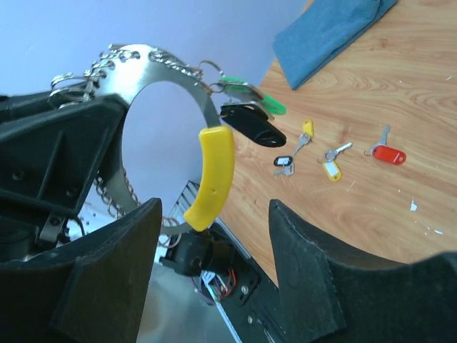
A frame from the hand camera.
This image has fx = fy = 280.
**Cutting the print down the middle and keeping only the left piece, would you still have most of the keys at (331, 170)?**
no

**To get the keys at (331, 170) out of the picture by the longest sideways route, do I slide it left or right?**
left

